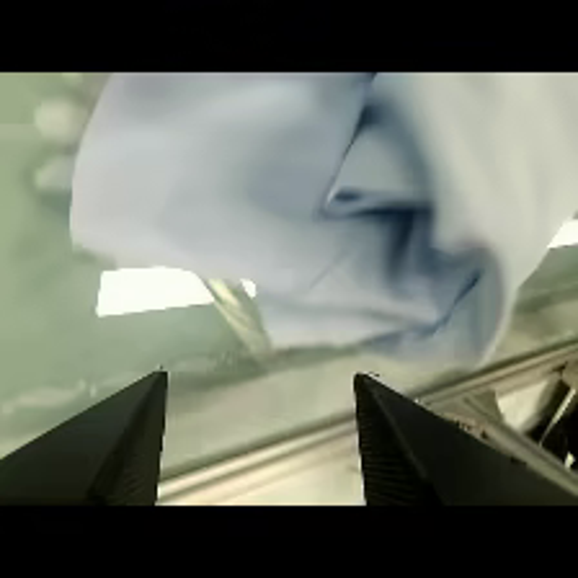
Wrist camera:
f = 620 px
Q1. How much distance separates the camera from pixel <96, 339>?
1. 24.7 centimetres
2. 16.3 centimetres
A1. 1

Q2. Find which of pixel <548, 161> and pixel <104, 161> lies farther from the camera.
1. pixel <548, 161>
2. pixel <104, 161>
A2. 1

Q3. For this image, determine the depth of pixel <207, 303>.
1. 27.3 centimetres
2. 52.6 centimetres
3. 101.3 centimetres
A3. 1

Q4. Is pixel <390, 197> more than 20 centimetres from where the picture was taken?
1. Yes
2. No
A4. 1

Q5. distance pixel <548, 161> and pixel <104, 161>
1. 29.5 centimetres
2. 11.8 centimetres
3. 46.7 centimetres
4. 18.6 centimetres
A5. 1

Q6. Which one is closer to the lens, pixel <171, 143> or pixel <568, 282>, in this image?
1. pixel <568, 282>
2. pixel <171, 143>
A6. 2

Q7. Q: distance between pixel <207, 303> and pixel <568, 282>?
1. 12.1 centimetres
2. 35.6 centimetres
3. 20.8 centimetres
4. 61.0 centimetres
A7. 2

